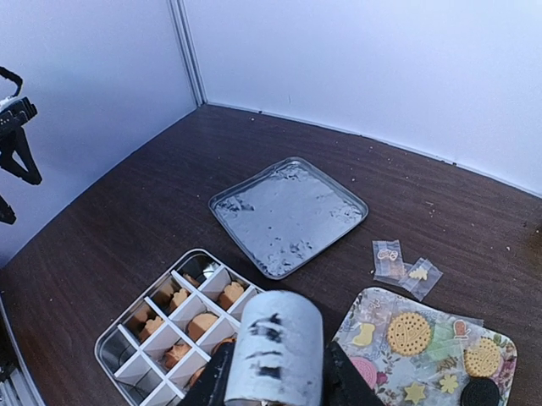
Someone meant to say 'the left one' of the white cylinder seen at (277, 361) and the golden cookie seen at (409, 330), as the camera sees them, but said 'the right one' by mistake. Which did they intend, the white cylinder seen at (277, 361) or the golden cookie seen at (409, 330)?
the white cylinder
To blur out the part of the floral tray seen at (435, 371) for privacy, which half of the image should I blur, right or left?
right
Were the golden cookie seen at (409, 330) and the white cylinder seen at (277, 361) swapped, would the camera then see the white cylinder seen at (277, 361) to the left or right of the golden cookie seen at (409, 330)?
right
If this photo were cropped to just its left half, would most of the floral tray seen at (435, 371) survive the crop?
no
